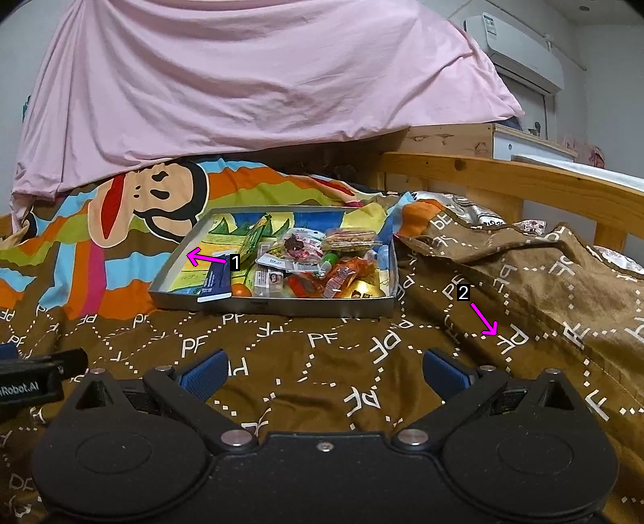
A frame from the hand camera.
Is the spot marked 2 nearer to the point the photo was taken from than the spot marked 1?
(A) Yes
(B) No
A
